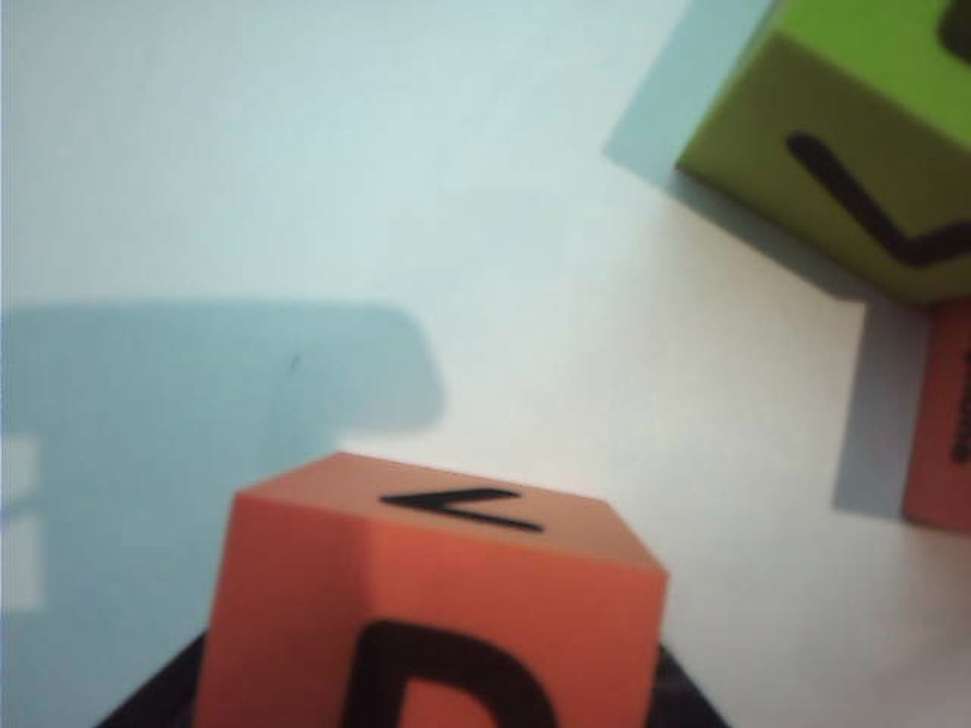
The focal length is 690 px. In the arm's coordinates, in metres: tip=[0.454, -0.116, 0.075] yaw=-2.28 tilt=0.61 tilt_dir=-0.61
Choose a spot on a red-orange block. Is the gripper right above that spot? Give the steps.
Red-orange block: pixel (938, 486)
Spot straight below the gripper: (431, 641)
Error right in the picture ≈ 0.081 m
Error up in the picture ≈ 0.022 m
Picture right, in the arm's axes = (cos(yaw), sin(yaw)) = (cos(-2.28), sin(-2.28)) = (-0.651, -0.759)
Picture up, in the arm's axes = (-sin(yaw), cos(yaw)) = (0.759, -0.651)
Move = error right × picture right + error up × picture up = 0.081 × (-0.651, -0.759) + 0.022 × (0.759, -0.651) = (-0.036, -0.076) m
New position = tip + move = (0.454, -0.116) + (-0.036, -0.076) = (0.418, -0.192) m
Length of the move = √((-0.036)² + (-0.076)²) = 0.084 m
Lined up (within 0.02 m)? 0.084 ≥ 0.02, so no
